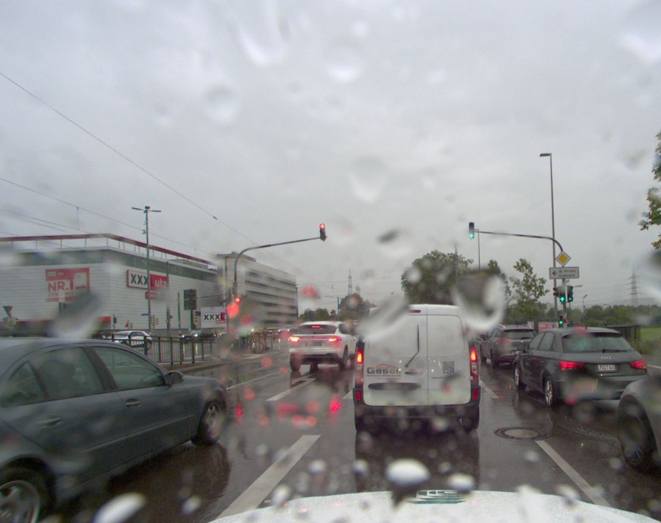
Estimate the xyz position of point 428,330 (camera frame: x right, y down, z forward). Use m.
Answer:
(1.30, 0.89, 5.72)

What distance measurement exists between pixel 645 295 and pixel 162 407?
22124 millimetres

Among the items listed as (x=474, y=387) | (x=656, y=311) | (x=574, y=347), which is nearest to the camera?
(x=474, y=387)

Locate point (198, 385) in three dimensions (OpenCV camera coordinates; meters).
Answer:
(-1.56, 1.51, 5.73)

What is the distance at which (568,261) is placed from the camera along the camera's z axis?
69.6 feet

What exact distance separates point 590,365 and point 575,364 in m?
0.24

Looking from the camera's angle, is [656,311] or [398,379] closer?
[398,379]

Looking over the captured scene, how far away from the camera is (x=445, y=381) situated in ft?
18.2

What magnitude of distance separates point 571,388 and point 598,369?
56cm

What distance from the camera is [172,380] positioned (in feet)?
16.1

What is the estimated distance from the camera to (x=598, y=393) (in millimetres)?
6284

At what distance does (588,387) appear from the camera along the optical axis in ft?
21.0

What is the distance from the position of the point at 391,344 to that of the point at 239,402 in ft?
64.7

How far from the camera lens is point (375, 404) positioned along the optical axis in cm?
565

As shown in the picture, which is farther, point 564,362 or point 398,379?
point 564,362

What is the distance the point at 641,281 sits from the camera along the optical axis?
19.3 m

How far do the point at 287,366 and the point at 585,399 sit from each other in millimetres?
9999

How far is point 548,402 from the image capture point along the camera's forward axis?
6732mm

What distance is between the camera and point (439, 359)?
562 cm

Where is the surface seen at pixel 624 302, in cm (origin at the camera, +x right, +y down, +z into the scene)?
(1450, 186, 1964)

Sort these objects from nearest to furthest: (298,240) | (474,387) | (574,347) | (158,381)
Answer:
1. (158,381)
2. (474,387)
3. (574,347)
4. (298,240)

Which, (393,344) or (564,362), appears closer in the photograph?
(393,344)

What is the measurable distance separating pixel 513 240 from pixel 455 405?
61.6ft
